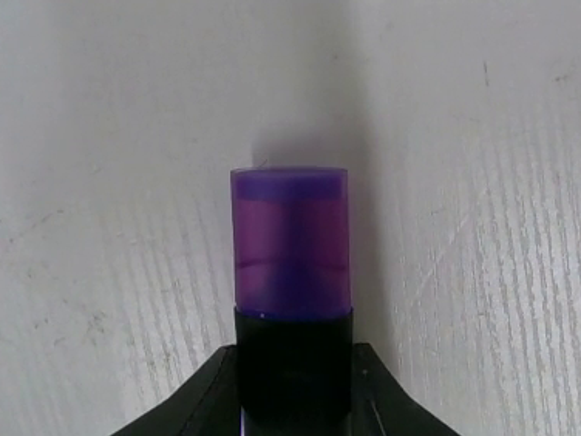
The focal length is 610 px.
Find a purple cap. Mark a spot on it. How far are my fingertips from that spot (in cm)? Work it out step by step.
Where the fingertips would meet: at (298, 358), depth ≈ 14.9 cm
Purple cap: at (291, 209), depth ≈ 12.6 cm
Forward = object depth − fingertip depth = 12.6 − 14.9 = -2.3 cm
Right of the fingertips ≈ -0.1 cm
Down from the fingertips ≈ -3.4 cm
Total distance = √(forward² + right² + down²) = √((-2.3)² + (-0.1)² + (-3.4)²) = 4.1 cm
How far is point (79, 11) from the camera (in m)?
0.138
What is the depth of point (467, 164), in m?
0.137
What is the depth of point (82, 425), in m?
0.166
